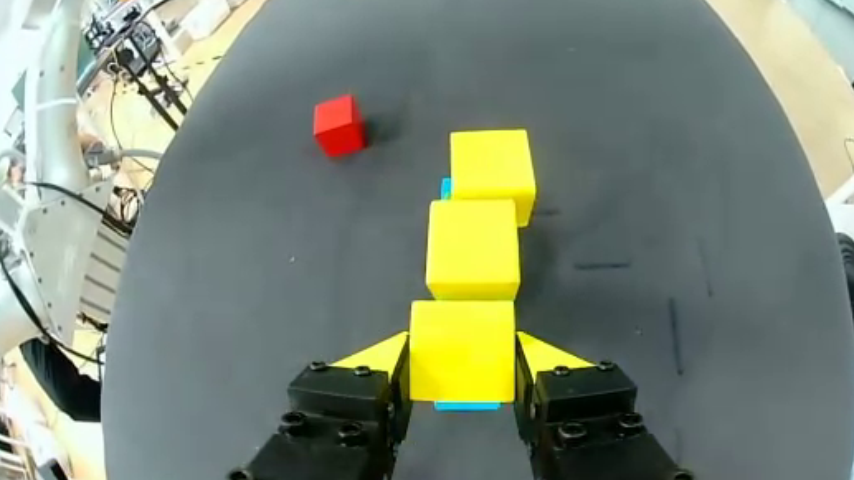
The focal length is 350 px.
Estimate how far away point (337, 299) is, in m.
0.19
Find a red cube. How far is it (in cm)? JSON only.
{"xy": [337, 122], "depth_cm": 22.2}
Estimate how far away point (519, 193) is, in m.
0.12
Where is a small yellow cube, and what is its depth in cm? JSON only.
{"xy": [473, 238], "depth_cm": 11.3}
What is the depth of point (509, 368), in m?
0.09
